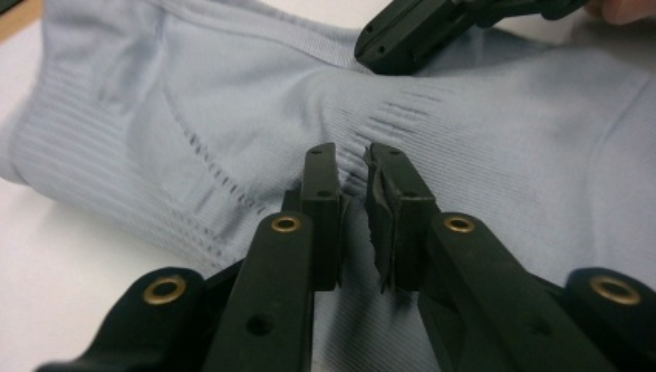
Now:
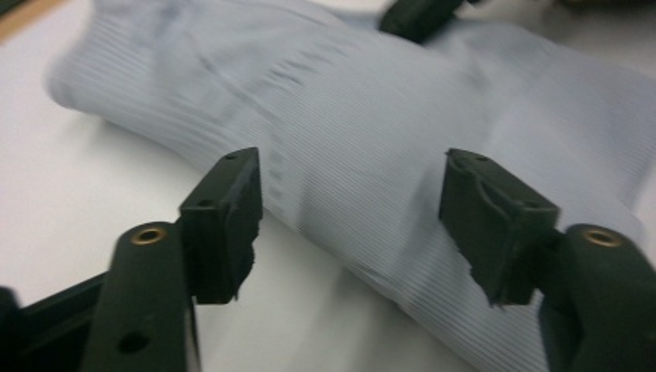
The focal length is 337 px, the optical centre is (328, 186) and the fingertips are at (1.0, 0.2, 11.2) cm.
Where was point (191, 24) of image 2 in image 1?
[167, 68]
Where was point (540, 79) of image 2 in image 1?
[627, 118]
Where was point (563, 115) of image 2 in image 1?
out of view
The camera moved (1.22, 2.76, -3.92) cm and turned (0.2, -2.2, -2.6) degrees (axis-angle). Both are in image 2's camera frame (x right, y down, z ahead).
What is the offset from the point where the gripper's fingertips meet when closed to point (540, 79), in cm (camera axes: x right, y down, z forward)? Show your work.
Same point in image 1: (627, 118)
Lens distortion: small
With the camera's turn undone = (627, 118) rotated by (-0.2, 2.2, 2.6) degrees = (654, 131)
Disparity in x = 654 - 540 = 114 px
Pixels from centre = 654 - 328 = 326 px
Depth = (focal length * move right - pixels from centre * move ahead) / disparity = (337 * 1.22 - 326 * (-3.92)) / 114 = (411.14 - (-1277.92)) / 114 = 1689.06 / 114 = 14.8 cm
Right of the camera = (x - centre x) * depth / focal length = (540 - 328) * 14.8 / 337 = 9.3 cm
Down from the camera = (y - centre y) * depth / focal length = (79 - 186) * 14.8 / 337 = -4.7 cm
Offset = (right, down, depth) - fingertips = (9.3, -4.7, 14.8) - (1.0, 0.2, 11.2) = (8.3, -4.9, 3.6) cm
Is that point where the fingertips would close? no
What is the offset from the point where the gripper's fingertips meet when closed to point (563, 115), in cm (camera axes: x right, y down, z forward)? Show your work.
Same point in image 1: out of view, so can't triangulate
Depth ~ 13.8 cm
Right of the camera ~ 9.8 cm
Down from the camera ~ -2.9 cm
Offset = (right, down, depth) - fingertips = (9.8, -2.9, 13.8) - (1.0, 0.2, 11.2) = (8.8, -3.1, 2.6) cm
Is that point where the fingertips would close? no
